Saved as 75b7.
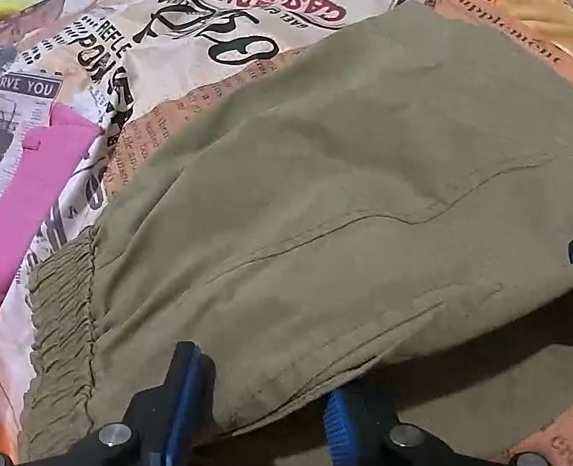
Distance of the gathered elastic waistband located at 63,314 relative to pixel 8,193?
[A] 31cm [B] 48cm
A
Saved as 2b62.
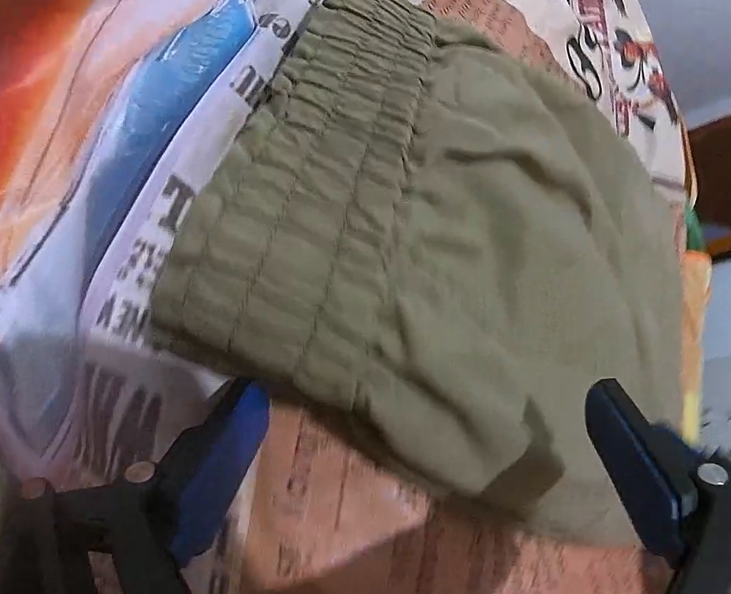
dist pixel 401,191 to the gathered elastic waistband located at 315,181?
3cm
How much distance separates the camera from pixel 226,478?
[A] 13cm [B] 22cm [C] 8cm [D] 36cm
C
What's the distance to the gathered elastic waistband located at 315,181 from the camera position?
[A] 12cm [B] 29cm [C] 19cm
A
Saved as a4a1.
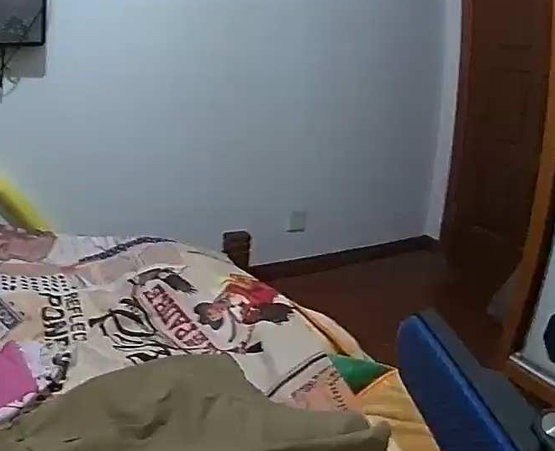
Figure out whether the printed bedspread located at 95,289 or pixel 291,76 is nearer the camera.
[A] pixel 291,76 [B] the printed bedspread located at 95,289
B
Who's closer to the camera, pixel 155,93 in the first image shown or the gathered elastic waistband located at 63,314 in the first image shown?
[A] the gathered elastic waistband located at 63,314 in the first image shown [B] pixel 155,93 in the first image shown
A
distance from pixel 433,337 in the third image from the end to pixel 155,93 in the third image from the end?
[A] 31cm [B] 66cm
A
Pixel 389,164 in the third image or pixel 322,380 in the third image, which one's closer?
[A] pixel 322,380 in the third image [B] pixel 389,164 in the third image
A
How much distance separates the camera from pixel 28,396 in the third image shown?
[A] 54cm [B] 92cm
A
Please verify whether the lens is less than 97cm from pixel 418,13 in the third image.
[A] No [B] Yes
A
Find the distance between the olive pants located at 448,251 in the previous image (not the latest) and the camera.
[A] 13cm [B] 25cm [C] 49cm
A
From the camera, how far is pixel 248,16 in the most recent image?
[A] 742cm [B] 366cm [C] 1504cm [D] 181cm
D
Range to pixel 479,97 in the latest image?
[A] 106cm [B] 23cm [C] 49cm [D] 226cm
D
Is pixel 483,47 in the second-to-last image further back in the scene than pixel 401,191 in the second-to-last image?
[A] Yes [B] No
A
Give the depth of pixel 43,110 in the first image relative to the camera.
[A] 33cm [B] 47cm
B
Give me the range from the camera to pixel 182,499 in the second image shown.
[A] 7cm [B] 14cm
A
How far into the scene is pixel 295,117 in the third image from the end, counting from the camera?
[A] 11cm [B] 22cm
B
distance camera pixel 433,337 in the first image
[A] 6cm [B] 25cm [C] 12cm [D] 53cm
C
